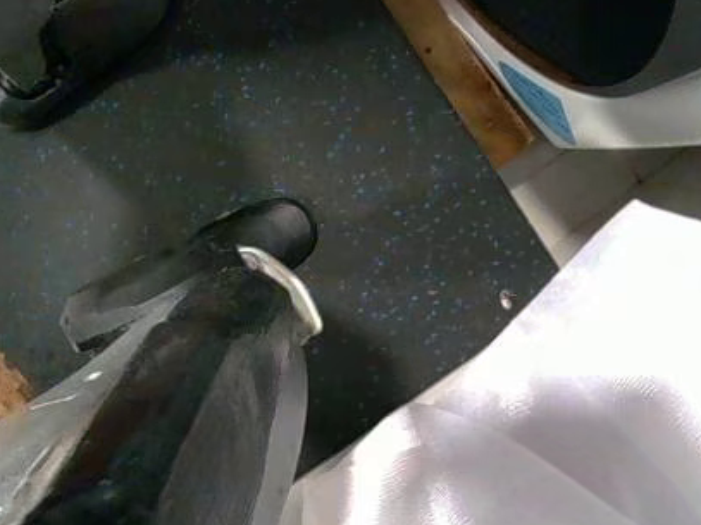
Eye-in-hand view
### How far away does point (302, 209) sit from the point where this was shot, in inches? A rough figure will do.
25 in

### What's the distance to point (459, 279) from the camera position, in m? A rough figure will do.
0.64 m

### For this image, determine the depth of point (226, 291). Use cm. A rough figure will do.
9 cm

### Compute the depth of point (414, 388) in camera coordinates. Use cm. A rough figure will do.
65 cm

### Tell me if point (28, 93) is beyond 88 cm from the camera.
No

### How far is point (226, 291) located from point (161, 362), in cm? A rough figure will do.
2 cm

